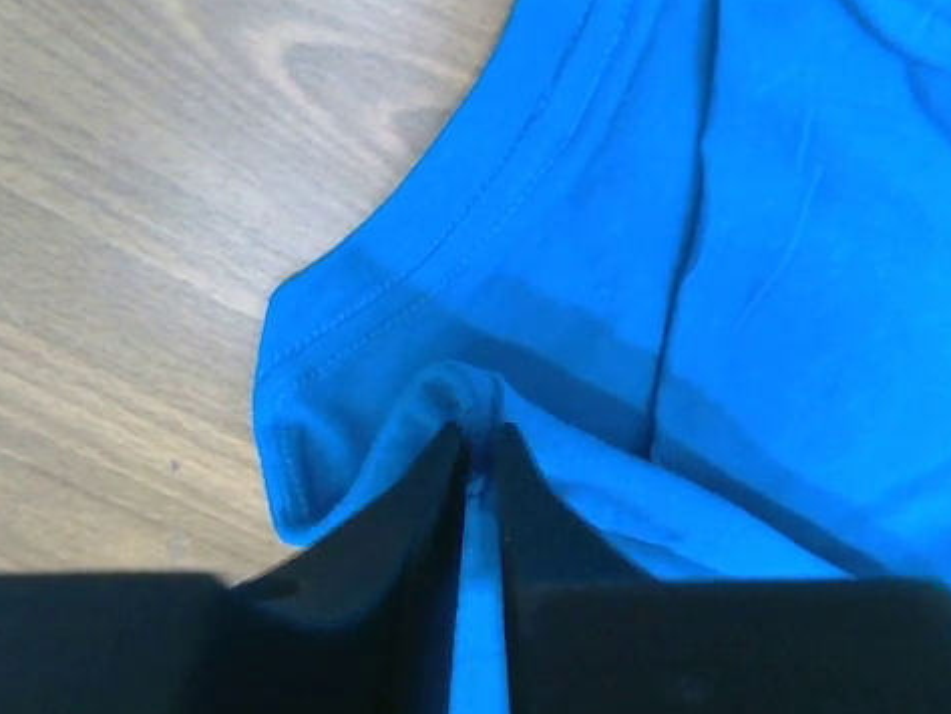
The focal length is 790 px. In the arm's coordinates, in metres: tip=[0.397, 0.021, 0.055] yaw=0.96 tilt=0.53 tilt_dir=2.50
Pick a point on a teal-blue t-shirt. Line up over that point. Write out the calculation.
Teal-blue t-shirt: pixel (775, 218)
Where the gripper would land: (481, 378)
Offset right in the image: about 0.064 m
Offset up in the image: about 0.032 m
Image right, in the arm's axes = (cos(yaw), sin(yaw)) = (cos(0.96), sin(0.96)) = (0.574, 0.819)
Image up, in the arm's axes = (-sin(yaw), cos(yaw)) = (-0.819, 0.574)
Move = offset right * image right + offset up * image up = 0.064 * (0.574, 0.819) + 0.032 * (-0.819, 0.574) = (0.011, 0.071) m
Target = tip + move = (0.397, 0.021) + (0.011, 0.071) = (0.408, 0.092) m
Distance to move = sqrt(0.011^2 + 0.071^2) = 0.072 m
Lined up before moving (within 0.02 m)? 0.072 >= 0.02, so no
